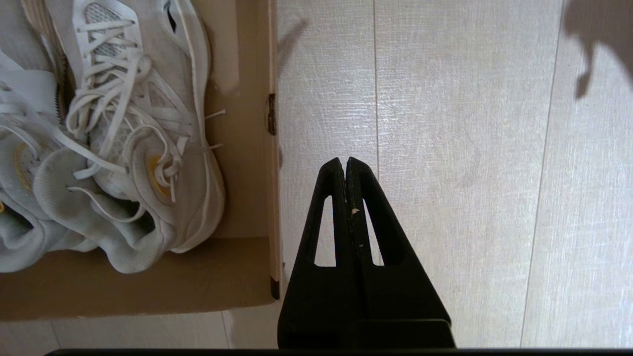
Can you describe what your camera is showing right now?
A black gripper points over a pale wood-look floor, next to an open cardboard box holding light-coloured lace-up shoes.
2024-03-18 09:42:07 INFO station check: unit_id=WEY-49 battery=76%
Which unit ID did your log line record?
WEY-49
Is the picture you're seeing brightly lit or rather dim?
Rather dim, with some shadows
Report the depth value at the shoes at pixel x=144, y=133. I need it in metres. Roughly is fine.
0.25
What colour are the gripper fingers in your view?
Black
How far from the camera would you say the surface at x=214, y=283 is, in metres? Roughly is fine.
0.27
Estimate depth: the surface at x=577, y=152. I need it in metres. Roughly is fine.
0.37
